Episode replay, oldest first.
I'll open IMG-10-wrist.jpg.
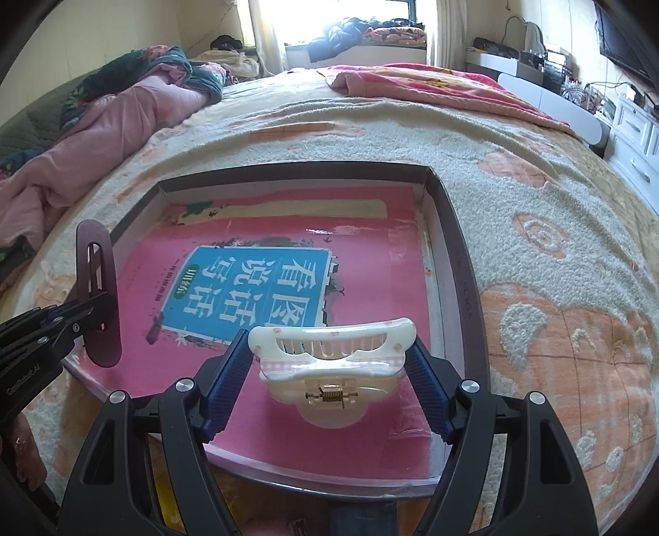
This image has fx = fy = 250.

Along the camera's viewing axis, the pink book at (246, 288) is 0.17 m out.
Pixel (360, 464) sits 0.09 m from the camera.
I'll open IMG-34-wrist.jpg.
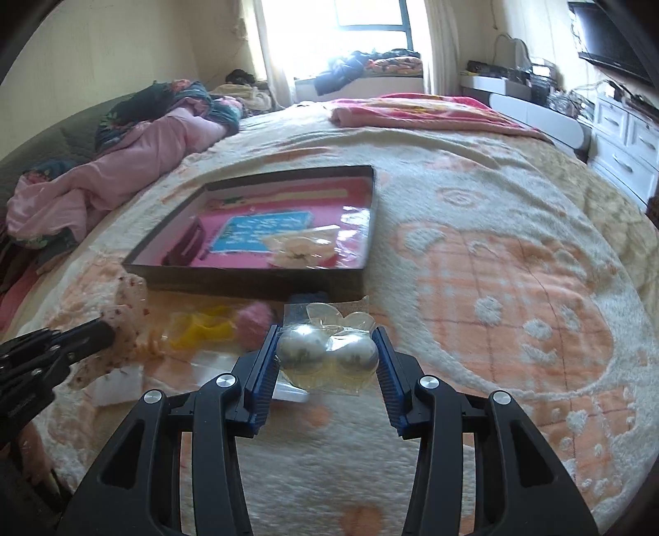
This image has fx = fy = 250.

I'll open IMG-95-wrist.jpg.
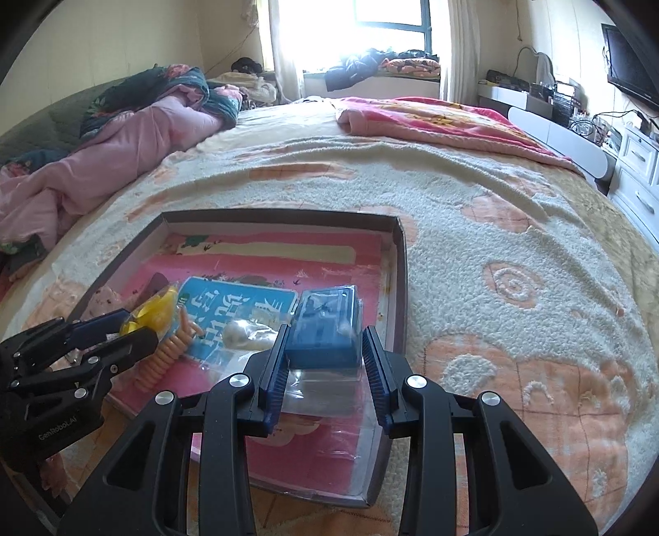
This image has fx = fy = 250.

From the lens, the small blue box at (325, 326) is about 0.10 m away.
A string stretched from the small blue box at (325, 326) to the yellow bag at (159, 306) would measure 0.11 m.
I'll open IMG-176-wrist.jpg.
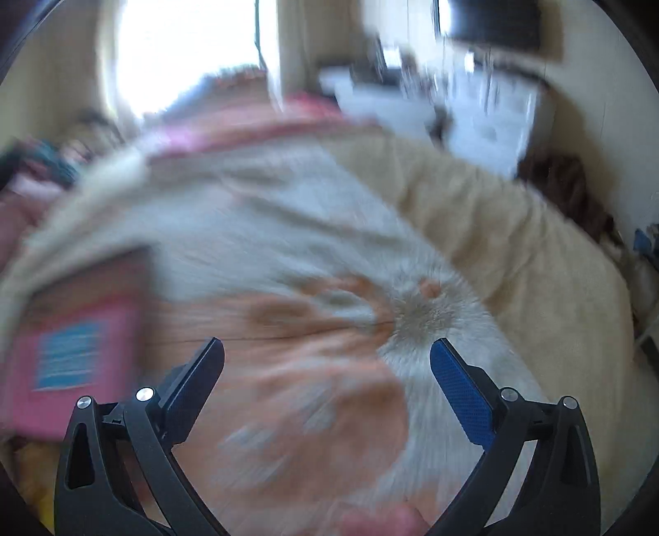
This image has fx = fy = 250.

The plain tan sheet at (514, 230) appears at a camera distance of 0.27 m.
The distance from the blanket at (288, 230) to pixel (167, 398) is 0.23 m.
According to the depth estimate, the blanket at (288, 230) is 0.27 m from the camera.
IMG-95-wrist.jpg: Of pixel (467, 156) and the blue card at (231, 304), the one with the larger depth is pixel (467, 156).
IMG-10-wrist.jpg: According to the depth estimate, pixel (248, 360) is 0.10 m from the camera.
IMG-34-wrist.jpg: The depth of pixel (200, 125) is 0.81 m.
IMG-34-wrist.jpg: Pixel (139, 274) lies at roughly 0.24 m from the camera.
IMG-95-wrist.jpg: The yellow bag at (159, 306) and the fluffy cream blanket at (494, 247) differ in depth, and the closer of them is the yellow bag.
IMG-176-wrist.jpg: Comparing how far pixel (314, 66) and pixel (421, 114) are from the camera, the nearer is pixel (421, 114).
